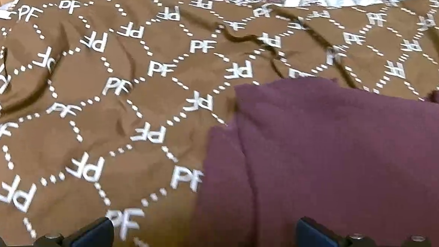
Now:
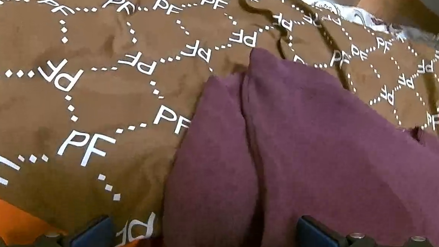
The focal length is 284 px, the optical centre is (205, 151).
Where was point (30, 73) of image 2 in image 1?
[61, 175]
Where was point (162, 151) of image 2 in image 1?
[185, 207]
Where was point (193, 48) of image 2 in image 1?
[193, 100]
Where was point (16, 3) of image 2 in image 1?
[29, 121]
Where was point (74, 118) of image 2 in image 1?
[107, 201]
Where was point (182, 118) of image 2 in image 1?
[196, 173]
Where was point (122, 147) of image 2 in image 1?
[151, 214]
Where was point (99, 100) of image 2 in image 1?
[123, 179]
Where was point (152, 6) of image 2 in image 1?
[147, 74]
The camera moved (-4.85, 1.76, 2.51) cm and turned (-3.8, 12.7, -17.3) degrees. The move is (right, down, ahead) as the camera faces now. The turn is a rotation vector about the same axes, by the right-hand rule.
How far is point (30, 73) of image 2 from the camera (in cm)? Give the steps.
Same point in image 1: (61, 175)
Lens distortion: too large to triangulate
Depth by eye ≈ 17.4 cm
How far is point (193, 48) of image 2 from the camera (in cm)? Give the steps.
Same point in image 1: (193, 100)
Lens distortion: too large to triangulate
Depth by eye ≈ 28.6 cm
